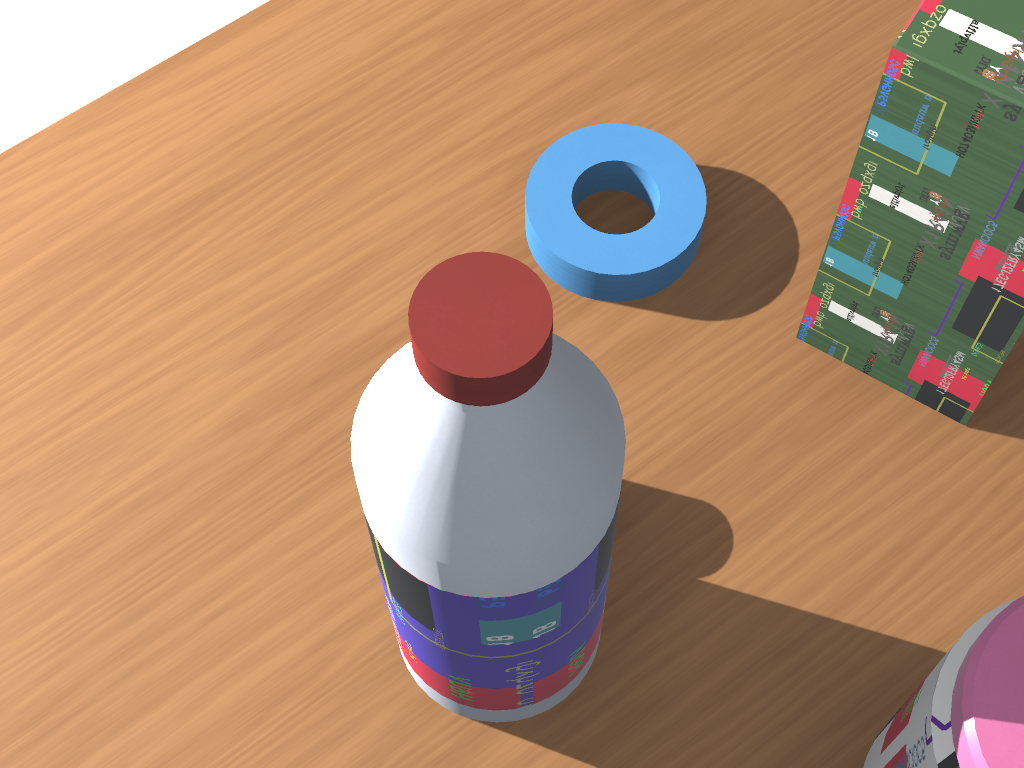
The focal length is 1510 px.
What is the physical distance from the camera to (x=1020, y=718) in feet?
1.174

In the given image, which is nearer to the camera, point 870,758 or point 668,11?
point 870,758

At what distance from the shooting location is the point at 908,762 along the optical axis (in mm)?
400

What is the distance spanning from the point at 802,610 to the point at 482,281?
0.228 m

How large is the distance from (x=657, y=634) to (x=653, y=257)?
133 mm

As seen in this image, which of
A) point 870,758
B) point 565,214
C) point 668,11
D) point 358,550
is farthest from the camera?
point 668,11

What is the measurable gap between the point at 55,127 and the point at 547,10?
200 millimetres

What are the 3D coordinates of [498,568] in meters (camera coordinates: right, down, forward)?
(-0.003, 0.043, 0.352)

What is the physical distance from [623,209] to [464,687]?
0.667 feet

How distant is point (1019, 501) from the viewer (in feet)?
1.677

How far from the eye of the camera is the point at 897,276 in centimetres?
47.6

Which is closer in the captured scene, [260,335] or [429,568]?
[429,568]

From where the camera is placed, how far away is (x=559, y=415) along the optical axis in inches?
13.26

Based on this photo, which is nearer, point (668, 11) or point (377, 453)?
point (377, 453)

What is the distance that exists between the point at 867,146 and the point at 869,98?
0.164 m

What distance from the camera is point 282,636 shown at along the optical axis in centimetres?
49.3

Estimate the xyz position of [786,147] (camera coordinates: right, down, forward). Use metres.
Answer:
(0.105, -0.091, 0.578)

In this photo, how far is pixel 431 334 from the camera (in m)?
0.309

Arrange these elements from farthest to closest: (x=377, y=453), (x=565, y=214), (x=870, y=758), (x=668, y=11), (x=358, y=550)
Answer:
(x=668, y=11), (x=565, y=214), (x=358, y=550), (x=870, y=758), (x=377, y=453)

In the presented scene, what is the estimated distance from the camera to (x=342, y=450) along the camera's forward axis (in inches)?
20.57

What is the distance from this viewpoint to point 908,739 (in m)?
0.402

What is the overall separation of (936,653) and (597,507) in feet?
0.609

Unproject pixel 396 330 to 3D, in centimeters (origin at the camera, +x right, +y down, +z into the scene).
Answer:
(-4.2, -1.9, 54.4)
